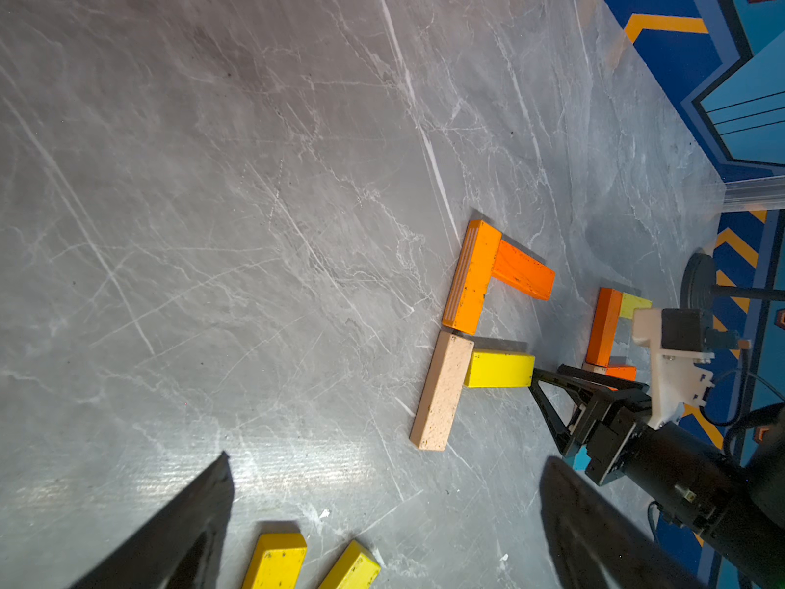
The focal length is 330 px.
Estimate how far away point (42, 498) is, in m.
0.155
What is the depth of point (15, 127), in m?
0.139
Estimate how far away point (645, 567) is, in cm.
6.1
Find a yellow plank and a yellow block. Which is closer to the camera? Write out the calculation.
Yellow plank: pixel (496, 369), depth ≈ 29.9 cm
Yellow block: pixel (287, 553), depth ≈ 20.9 cm
Compare the depths: 20.9 < 29.9
Closer to the camera: yellow block
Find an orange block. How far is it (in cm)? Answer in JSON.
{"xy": [519, 271], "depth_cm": 30.3}
